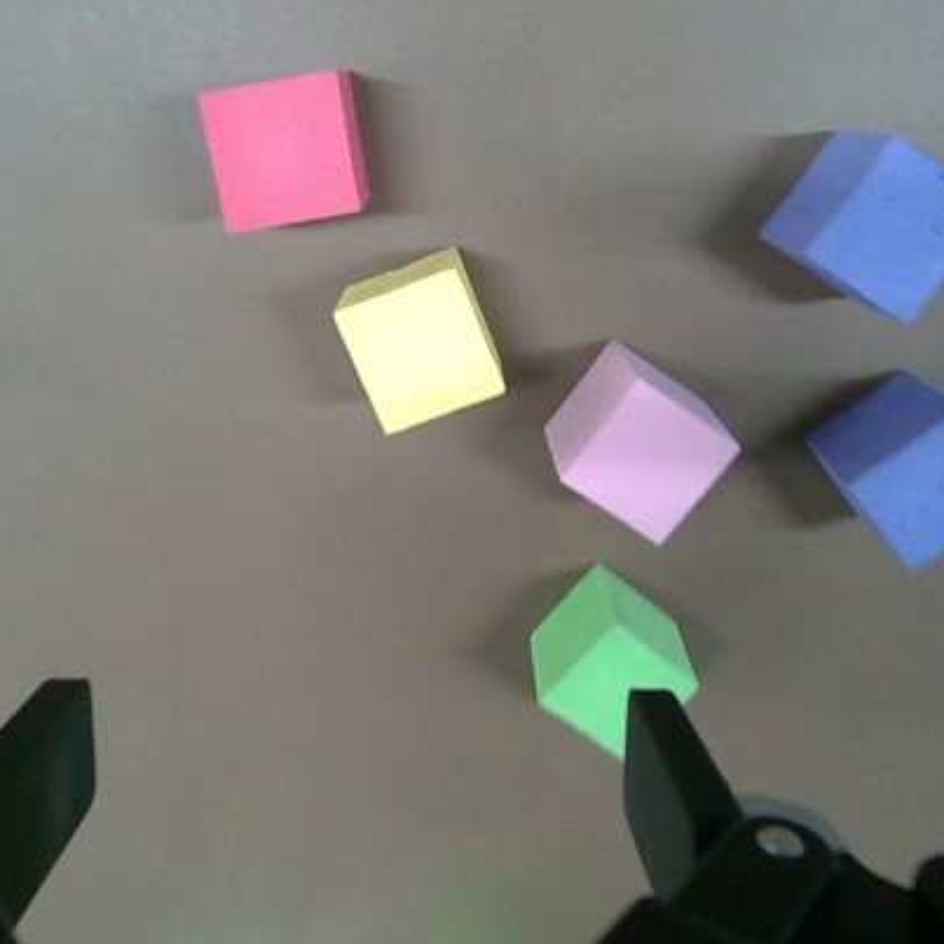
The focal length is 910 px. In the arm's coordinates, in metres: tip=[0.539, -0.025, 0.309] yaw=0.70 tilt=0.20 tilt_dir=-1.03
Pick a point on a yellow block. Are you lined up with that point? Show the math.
Yellow block: at (413, 329)
Spot straight below the gripper: (411, 369)
Error right in the image ≈ 0.001 m
Error up in the image ≈ 0.019 m
Image right, in the arm's axes = (cos(yaw), sin(yaw)) = (cos(0.70), sin(0.70)) = (0.765, 0.644)
Image up, in the arm's axes = (-sin(yaw), cos(yaw)) = (-0.644, 0.765)
Move = error right * image right + error up * image up = 0.001 * (0.765, 0.644) + 0.019 * (-0.644, 0.765) = (-0.011, 0.015) m
Target = tip + move = (0.539, -0.025) + (-0.011, 0.015) = (0.528, -0.010) m
Distance to move = sqrt((-0.011)^2 + 0.015^2) = 0.019 m
Lined up (within 0.02 m)? 0.019 < 0.02, so yes
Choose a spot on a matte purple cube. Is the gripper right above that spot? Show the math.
Matte purple cube: at (874, 216)
Spot straight below the gripper: (411, 369)
Error right in the image ≈ 0.201 m
Error up in the image ≈ 0.066 m
Image right, in the arm's axes = (cos(yaw), sin(yaw)) = (cos(0.70), sin(0.70)) = (0.765, 0.644)
Image up, in the arm's axes = (-sin(yaw), cos(yaw)) = (-0.644, 0.765)
Move = error right * image right + error up * image up = 0.201 * (0.765, 0.644) + 0.066 * (-0.644, 0.765) = (0.111, 0.180) m
Target = tip + move = (0.539, -0.025) + (0.111, 0.180) = (0.650, 0.155) m
Distance to move = sqrt(0.111^2 + 0.180^2) = 0.211 m
Lined up (within 0.02 m)? 0.211 >= 0.02, so no
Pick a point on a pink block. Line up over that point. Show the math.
Pink block: at (282, 137)
Spot straight below the gripper: (411, 369)
Error right in the image ≈ -0.051 m
Error up in the image ≈ 0.103 m
Image right, in the arm's axes = (cos(yaw), sin(yaw)) = (cos(0.70), sin(0.70)) = (0.765, 0.644)
Image up, in the arm's axes = (-sin(yaw), cos(yaw)) = (-0.644, 0.765)
Move = error right * image right + error up * image up = -0.051 * (0.765, 0.644) + 0.103 * (-0.644, 0.765) = (-0.105, 0.046) m
Target = tip + move = (0.539, -0.025) + (-0.105, 0.046) = (0.434, 0.021) m
Distance to move = sqrt((-0.105)^2 + 0.046^2) = 0.115 m
Lined up to begin with (within 0.02 m)? 0.115 >= 0.02, so no
